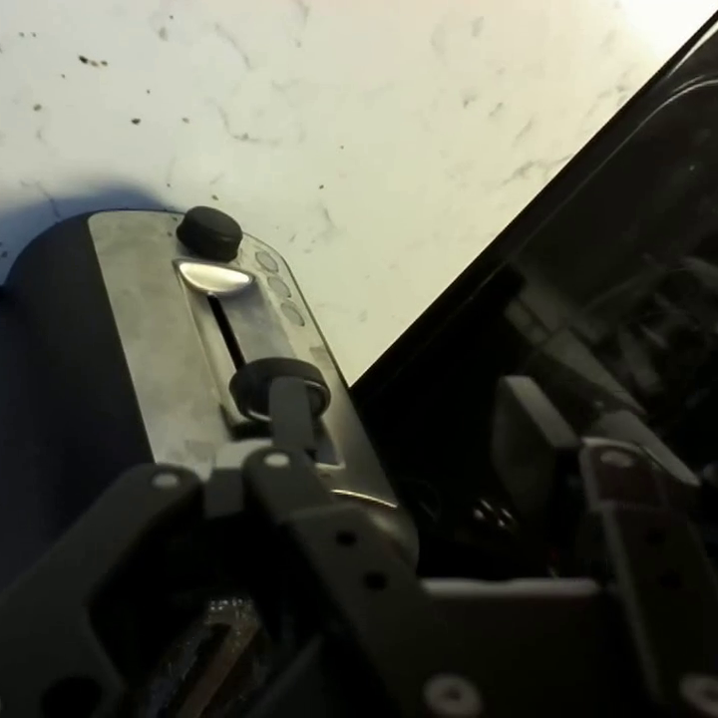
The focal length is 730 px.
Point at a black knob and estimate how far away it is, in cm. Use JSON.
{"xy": [207, 232], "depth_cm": 31.6}
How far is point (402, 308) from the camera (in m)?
0.454
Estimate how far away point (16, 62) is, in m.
0.295
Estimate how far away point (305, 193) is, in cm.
37.7
